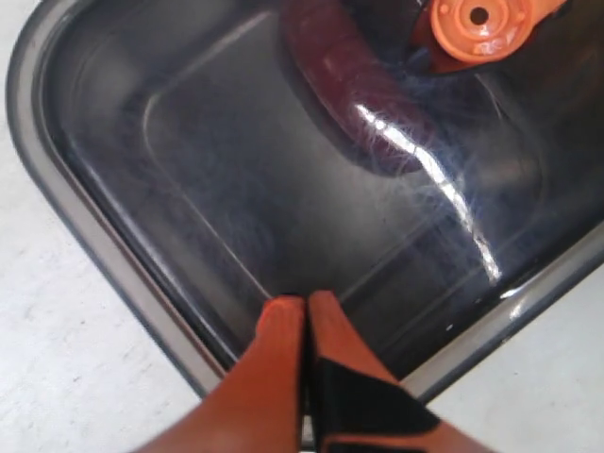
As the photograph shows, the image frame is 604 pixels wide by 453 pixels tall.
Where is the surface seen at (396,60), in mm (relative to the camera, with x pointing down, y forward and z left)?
(-58, 188, -39)

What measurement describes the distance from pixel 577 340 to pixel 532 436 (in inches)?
1.90

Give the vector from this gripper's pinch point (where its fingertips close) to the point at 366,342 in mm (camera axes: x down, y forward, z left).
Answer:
(29, 87, -28)

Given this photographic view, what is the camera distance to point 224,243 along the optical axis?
0.664 ft

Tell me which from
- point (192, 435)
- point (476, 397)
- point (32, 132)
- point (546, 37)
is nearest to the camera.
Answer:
point (192, 435)

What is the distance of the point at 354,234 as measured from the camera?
20.7cm

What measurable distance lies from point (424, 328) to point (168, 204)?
12.5 centimetres

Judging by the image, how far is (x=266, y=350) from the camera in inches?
3.43

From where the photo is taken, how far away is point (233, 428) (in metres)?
0.063

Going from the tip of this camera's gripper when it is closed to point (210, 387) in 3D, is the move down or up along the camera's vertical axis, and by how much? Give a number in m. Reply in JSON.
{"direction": "down", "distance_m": 0.022}

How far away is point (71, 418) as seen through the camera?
0.198 metres

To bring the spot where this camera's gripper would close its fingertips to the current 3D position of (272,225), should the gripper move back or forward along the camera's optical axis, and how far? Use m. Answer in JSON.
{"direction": "forward", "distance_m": 0.084}

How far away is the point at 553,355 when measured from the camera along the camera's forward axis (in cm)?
21.4

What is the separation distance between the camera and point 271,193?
0.204 m

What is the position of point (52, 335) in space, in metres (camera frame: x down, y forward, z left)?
(0.055, 0.198, 0.105)

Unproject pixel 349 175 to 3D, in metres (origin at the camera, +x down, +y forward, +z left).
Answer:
(-0.013, 0.207, -0.022)

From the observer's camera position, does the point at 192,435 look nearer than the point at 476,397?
Yes

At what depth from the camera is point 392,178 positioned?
0.684 feet

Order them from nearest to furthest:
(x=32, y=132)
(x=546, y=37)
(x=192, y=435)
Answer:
(x=192, y=435)
(x=32, y=132)
(x=546, y=37)

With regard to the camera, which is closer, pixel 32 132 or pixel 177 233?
pixel 32 132

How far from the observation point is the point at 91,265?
19.9 centimetres

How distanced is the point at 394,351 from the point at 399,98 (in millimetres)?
110

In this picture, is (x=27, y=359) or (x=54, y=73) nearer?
(x=54, y=73)

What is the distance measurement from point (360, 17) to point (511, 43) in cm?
6.5

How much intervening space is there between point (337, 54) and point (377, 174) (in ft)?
0.178

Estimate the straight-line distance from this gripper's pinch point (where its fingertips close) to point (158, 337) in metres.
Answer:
0.045

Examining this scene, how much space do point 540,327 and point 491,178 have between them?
7.3cm
